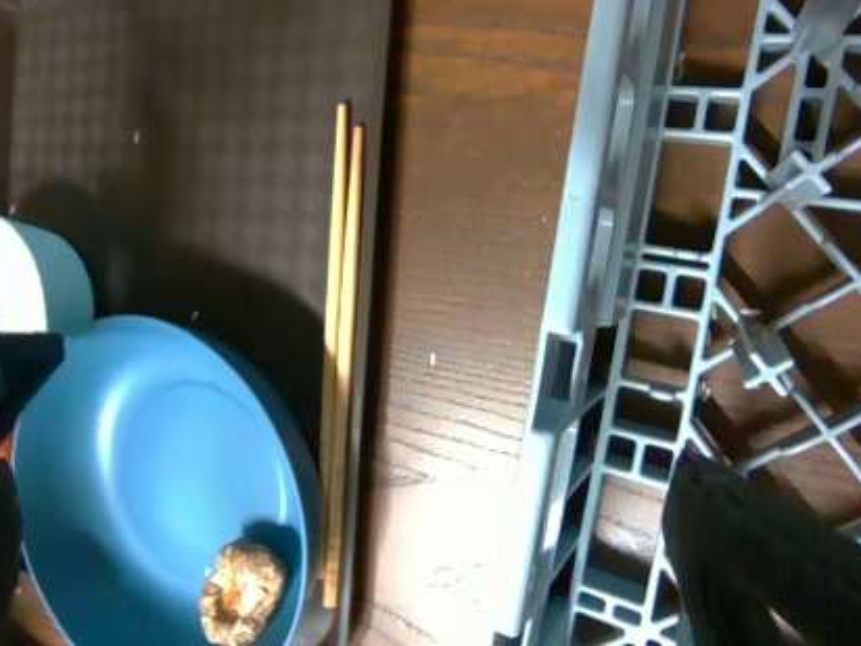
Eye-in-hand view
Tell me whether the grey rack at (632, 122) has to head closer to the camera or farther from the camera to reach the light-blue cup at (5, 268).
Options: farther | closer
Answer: farther
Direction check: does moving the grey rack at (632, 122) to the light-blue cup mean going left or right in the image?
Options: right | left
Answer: left
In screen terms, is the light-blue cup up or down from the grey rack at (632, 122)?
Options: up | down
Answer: down
